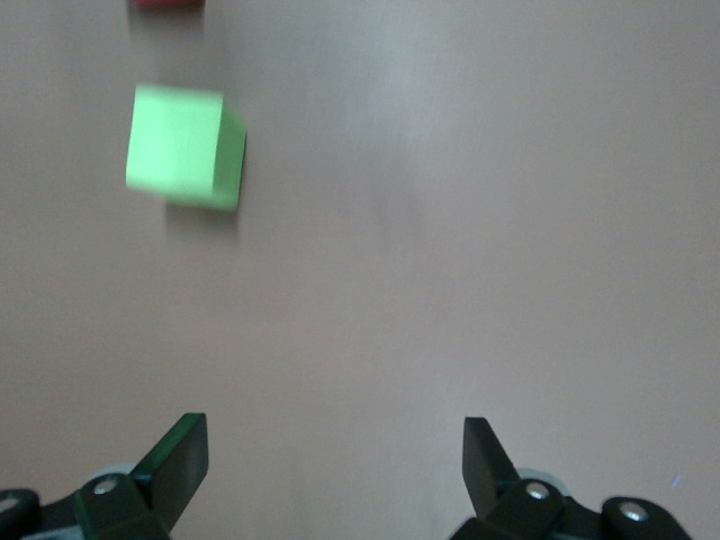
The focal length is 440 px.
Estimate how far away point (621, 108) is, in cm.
32.7
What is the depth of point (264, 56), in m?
0.34
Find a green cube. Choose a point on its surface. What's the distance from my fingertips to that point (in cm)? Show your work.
Where the fingertips would meet: at (336, 439), depth ≈ 16.4 cm
Green cube: at (185, 147), depth ≈ 28.3 cm
Ahead = object depth − fingertip depth = 28.3 − 16.4 = 11.9 cm
Right of the fingertips ≈ -10.6 cm
Down from the fingertips ≈ -14.5 cm
Distance = √(ahead² + right² + down²) = √(11.9² + (-10.6)² + (-14.5)²) = 21.5 cm
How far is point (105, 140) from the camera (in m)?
0.35
